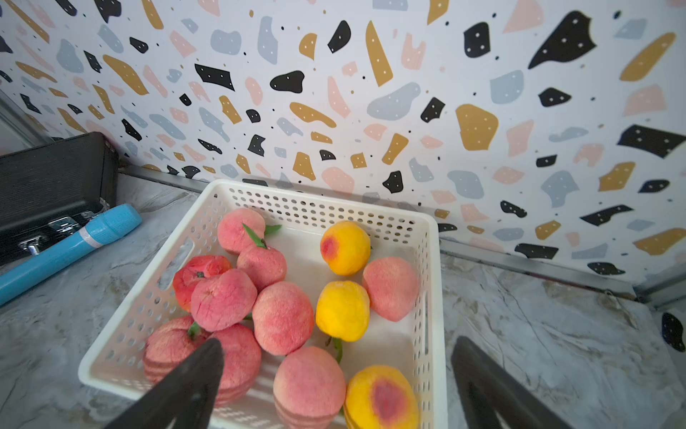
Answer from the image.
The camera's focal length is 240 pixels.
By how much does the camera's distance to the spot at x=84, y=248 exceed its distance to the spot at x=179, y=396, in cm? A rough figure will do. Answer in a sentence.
How much farther the spot at x=84, y=248 is than the spot at x=179, y=396 from the camera: 30 cm.
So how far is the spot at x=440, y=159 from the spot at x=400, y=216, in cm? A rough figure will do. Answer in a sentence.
A straight line from the spot at x=440, y=159 to the spot at x=400, y=216 would be 9 cm long.
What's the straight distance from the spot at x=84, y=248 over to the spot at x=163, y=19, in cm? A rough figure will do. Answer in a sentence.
Going straight from the spot at x=84, y=248 to the spot at x=163, y=19 covers 33 cm.
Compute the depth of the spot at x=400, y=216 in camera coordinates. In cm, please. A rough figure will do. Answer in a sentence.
Along the camera's viewing axis, the spot at x=400, y=216 is 34 cm out.
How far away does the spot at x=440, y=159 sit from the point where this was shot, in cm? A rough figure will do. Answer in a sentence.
The spot at x=440, y=159 has a depth from the camera of 32 cm.
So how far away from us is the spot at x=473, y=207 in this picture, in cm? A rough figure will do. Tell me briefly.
The depth at the spot at x=473, y=207 is 36 cm.
